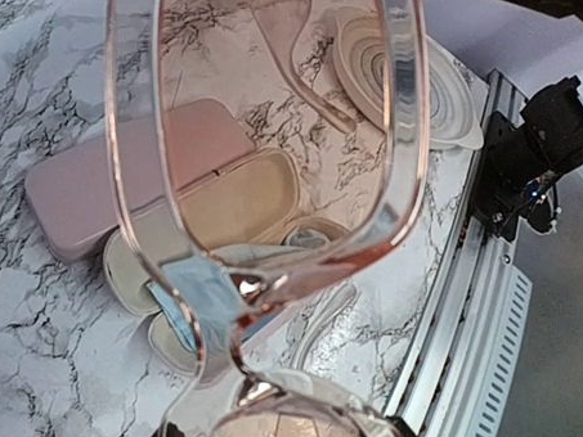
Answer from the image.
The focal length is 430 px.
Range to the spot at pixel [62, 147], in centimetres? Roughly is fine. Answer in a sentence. The estimated depth of the spot at pixel [62, 147] from the camera is 29 cm.
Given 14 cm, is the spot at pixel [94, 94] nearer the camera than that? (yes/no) no
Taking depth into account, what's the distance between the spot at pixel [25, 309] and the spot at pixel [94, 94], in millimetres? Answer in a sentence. The 3D distance between the spot at pixel [25, 309] and the spot at pixel [94, 94] comes to 181 mm.
